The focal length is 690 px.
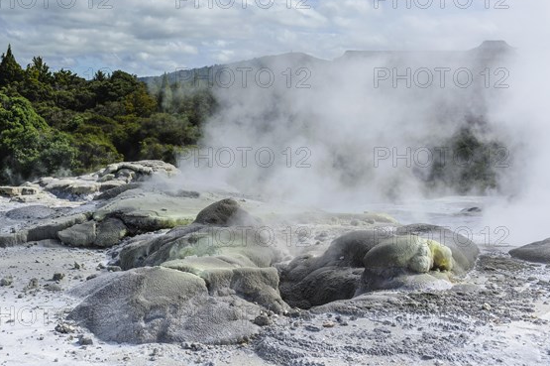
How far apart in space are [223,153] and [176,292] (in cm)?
1373

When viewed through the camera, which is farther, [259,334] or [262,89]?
[262,89]

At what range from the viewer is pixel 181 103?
95.9 ft

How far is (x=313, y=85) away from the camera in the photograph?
15.5 metres

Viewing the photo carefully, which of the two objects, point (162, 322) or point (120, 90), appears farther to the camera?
point (120, 90)

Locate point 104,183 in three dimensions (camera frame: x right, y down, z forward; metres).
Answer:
(-4.11, 0.00, 16.55)

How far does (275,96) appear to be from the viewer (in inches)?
664

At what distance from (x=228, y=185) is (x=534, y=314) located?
1086cm

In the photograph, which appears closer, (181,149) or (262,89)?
(262,89)

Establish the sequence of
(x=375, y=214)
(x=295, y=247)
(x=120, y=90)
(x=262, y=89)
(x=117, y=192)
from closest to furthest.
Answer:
(x=295, y=247)
(x=375, y=214)
(x=117, y=192)
(x=262, y=89)
(x=120, y=90)

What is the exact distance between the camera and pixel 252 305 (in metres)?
6.06

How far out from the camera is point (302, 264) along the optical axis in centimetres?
769

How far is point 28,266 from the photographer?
8.73 meters

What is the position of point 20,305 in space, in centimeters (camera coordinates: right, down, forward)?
(-250, 120, 674)

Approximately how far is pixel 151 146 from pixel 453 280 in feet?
64.7

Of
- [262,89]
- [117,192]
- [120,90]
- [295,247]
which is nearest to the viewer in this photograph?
[295,247]

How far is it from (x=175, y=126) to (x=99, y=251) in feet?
53.5

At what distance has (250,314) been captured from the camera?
5.92 metres

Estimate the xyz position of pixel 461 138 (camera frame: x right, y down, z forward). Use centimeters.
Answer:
(529, -127, 1954)

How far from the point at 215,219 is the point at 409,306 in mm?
3593

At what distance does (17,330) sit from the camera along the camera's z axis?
5818mm

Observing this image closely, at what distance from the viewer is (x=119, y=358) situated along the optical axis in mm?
5131

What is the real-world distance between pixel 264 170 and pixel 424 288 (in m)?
10.6
